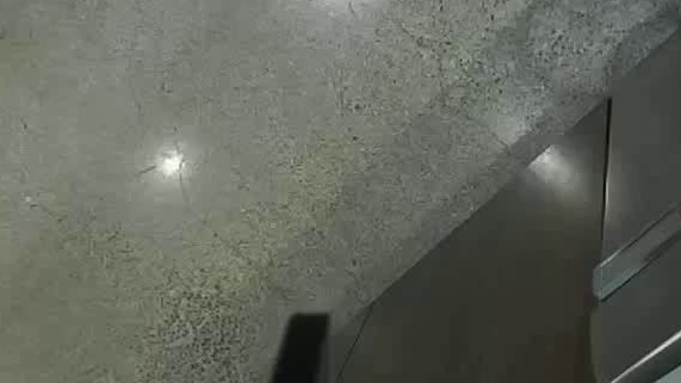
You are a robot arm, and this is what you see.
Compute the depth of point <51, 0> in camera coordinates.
Approx. 1505 mm
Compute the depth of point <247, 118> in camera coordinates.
Approx. 1490 mm
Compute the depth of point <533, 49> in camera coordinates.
Approx. 1302 mm
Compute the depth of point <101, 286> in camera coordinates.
Approx. 1737 mm
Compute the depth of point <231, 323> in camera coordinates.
Approx. 1682 mm
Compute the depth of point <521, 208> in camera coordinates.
Approx. 1140 mm
